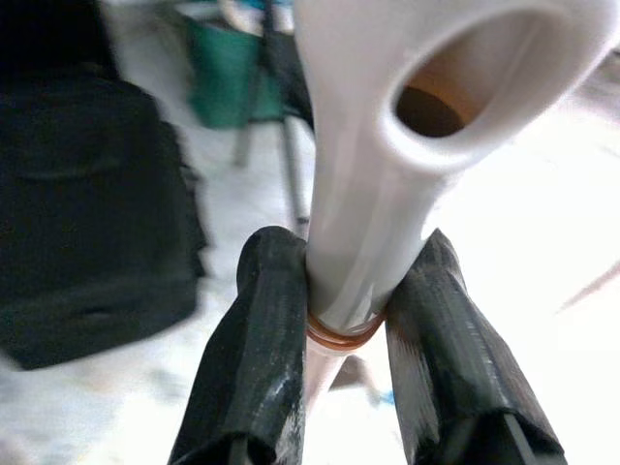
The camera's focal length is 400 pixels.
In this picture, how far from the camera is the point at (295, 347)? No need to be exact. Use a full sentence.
The point at (295, 347) lies at roughly 6 cm from the camera.
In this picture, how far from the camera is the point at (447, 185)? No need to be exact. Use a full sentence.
The point at (447, 185) lies at roughly 7 cm from the camera.
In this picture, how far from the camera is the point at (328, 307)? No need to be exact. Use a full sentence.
The point at (328, 307) lies at roughly 8 cm from the camera.
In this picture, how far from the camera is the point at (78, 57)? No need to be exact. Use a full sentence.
The point at (78, 57) lies at roughly 84 cm from the camera.
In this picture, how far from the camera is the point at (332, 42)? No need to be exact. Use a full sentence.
The point at (332, 42) lies at roughly 7 cm from the camera.
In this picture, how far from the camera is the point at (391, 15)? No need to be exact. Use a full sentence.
The point at (391, 15) lies at roughly 6 cm from the camera.
